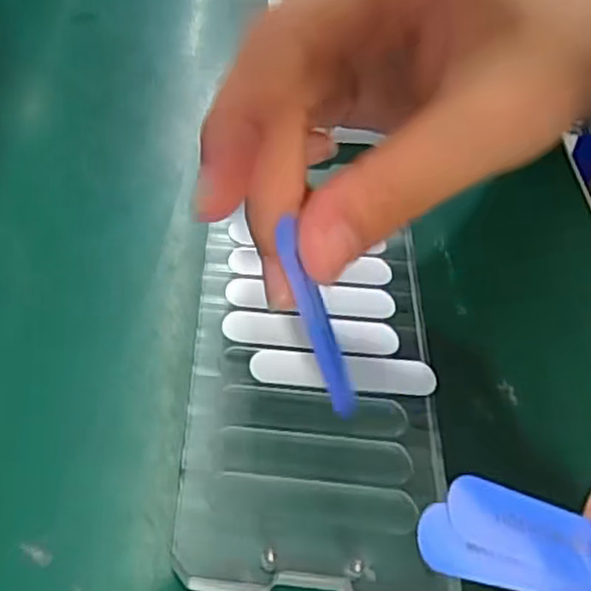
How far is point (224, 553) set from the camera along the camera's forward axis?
0.577ft

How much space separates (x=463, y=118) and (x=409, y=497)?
96 millimetres

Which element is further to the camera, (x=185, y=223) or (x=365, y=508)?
(x=185, y=223)

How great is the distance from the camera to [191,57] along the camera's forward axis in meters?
0.286

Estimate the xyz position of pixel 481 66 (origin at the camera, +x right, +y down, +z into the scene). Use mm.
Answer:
(42, -53, 153)

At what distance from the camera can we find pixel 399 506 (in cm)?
18.4

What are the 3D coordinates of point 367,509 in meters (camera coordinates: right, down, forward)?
(0.016, 0.052, 0.183)

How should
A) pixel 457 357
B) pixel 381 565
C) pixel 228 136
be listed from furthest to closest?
pixel 457 357 → pixel 381 565 → pixel 228 136

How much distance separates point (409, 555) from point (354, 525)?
1.4cm

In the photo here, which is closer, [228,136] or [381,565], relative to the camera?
[228,136]

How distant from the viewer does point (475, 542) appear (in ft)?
0.391

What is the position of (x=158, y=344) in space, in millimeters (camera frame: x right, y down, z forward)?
(-44, 14, 209)

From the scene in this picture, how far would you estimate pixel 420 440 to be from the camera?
0.635ft

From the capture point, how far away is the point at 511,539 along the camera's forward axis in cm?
12.2

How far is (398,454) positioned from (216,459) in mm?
48

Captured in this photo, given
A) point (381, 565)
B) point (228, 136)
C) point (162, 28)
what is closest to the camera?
point (228, 136)

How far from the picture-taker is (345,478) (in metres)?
0.186

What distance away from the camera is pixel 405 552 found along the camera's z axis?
17.8cm

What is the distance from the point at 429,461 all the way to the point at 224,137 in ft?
0.348

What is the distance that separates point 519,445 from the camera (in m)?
0.209

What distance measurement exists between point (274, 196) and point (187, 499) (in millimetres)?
85

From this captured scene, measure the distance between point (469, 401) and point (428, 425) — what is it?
0.076ft

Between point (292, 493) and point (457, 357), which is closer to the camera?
point (292, 493)
